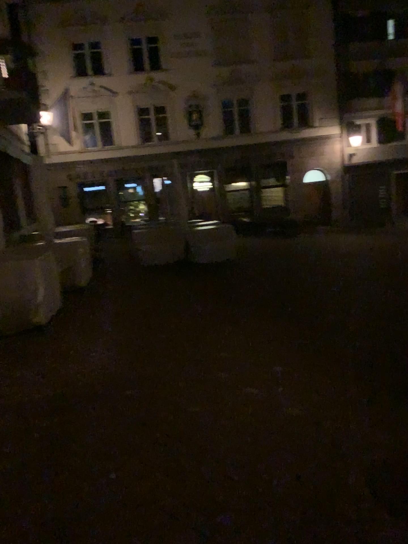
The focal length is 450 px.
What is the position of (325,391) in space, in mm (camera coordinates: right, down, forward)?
(989, 1012, 3660)

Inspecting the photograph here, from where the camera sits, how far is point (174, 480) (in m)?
2.55

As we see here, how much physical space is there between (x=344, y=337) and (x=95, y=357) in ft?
8.60

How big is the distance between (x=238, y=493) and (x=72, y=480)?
3.09 ft

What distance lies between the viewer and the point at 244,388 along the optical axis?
3740 millimetres

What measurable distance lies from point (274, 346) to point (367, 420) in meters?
1.63

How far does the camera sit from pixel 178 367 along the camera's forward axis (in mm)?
4234

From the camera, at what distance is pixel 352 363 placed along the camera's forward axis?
4.20 meters

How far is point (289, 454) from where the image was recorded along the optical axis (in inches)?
109

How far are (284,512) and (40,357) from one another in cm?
307

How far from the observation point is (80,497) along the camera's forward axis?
2424mm

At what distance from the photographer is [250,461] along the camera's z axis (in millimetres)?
2713

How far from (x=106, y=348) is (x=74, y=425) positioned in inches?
63.5

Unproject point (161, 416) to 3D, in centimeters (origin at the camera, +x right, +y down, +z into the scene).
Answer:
(-30, 109, 328)

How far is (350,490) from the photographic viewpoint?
2.42 m

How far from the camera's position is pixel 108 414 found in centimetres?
333

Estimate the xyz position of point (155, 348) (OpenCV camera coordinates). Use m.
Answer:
(-0.51, 0.87, 4.77)
